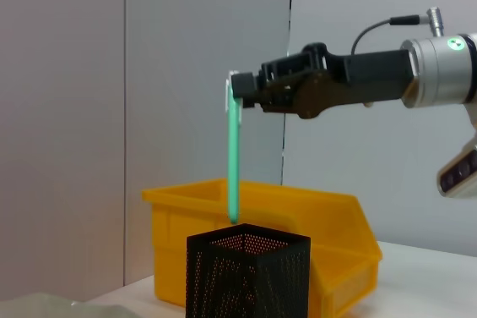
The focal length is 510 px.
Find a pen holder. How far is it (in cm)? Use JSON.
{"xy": [248, 271], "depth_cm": 36.2}
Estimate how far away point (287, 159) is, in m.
0.92
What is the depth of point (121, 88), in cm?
56.0
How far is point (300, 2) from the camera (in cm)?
88.1
